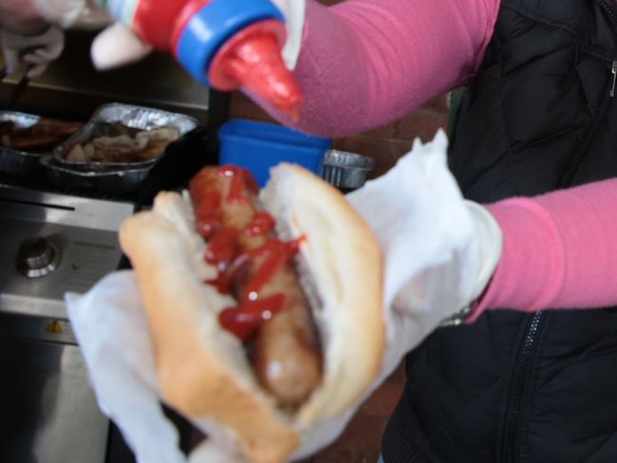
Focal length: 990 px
(1) width check, the black metal dial knob vs 8.5 centimeters: is it wider
(yes/no)
Solution: no
